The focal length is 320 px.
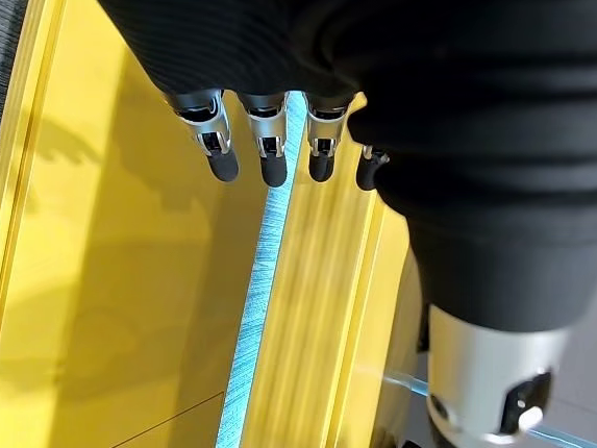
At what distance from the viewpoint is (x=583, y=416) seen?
73.9 cm

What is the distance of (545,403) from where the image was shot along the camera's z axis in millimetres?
69

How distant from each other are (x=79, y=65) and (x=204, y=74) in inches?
11.23

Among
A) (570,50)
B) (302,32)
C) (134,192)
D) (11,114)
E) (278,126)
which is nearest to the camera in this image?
(570,50)

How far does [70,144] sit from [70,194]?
0.044 metres

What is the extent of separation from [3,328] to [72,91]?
20.9 cm

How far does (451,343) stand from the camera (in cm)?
6.6

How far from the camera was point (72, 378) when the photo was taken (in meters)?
0.310

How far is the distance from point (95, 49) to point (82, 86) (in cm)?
3.7

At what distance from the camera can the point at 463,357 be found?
0.066m

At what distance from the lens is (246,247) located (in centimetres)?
55.3

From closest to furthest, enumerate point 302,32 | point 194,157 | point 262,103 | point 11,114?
point 302,32 < point 262,103 < point 11,114 < point 194,157

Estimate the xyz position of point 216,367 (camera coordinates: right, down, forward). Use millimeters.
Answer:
(-137, 239, 524)

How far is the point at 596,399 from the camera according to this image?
734 millimetres

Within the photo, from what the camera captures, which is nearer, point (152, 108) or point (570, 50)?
point (570, 50)

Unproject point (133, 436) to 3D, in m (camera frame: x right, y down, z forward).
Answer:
(-0.207, 0.266, 0.387)

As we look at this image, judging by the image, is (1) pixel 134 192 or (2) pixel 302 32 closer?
(2) pixel 302 32

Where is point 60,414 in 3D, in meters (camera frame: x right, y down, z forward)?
(-0.234, 0.187, 0.303)

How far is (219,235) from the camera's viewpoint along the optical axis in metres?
0.480

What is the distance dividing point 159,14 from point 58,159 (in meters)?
0.282

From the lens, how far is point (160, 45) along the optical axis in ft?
0.249

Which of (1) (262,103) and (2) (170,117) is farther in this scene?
(2) (170,117)

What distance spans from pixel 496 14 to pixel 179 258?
0.418 m
